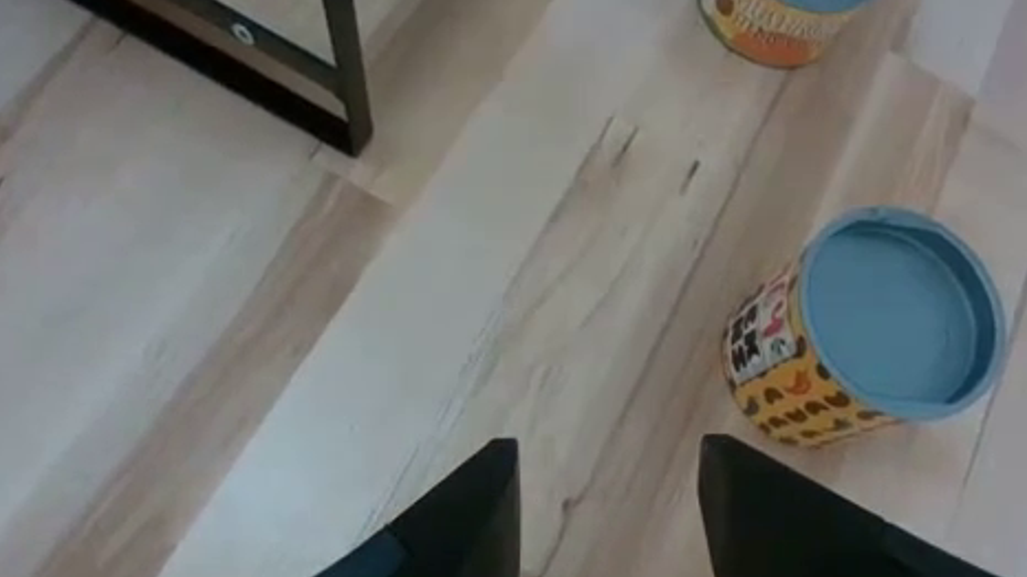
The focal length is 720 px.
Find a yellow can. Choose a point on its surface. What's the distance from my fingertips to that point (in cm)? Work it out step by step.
Where the fingertips would meet: at (611, 468), depth ~ 11.0 cm
Yellow can: at (862, 338), depth ~ 20.3 cm
Forward = object depth - fingertip depth = 20.3 - 11.0 = 9.3 cm
Right of the fingertips ~ 8.1 cm
Down from the fingertips ~ -2.1 cm
Total distance = sqrt(forward**2 + right**2 + down**2) = sqrt(9.3**2 + 8.1**2 + (-2.1)**2) = 12.5 cm
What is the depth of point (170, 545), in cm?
20.6
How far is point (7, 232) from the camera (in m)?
0.224
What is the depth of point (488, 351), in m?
0.239
